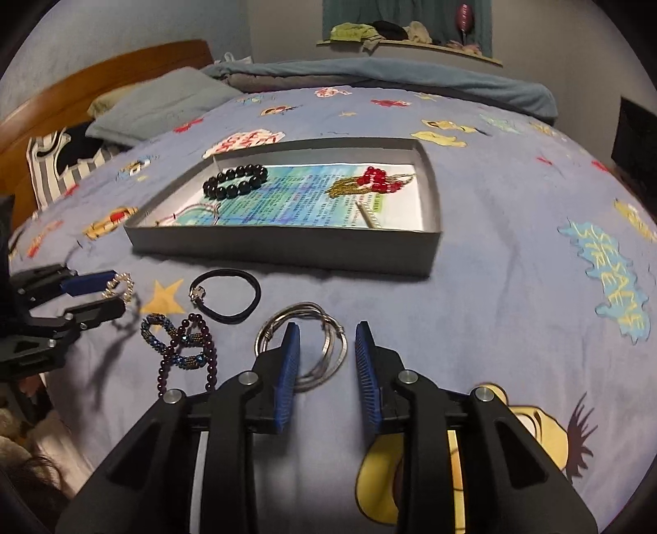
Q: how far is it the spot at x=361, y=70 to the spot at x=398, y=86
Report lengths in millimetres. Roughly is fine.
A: approx. 180 mm
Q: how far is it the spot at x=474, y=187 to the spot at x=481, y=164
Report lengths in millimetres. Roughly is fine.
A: approx. 87 mm
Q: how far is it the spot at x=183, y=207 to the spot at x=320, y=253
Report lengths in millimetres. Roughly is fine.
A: approx. 226 mm
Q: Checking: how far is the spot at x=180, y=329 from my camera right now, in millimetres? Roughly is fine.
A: approx. 153 mm
